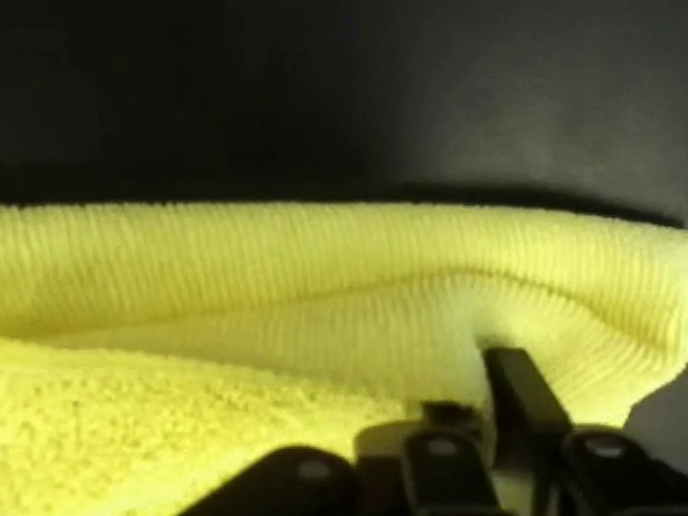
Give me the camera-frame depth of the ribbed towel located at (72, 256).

15.5 cm

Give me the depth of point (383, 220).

16.5 cm

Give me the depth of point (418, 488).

11.7 cm

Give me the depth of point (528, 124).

17.5 cm

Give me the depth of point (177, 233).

15.8 cm

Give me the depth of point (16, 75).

15.2 cm

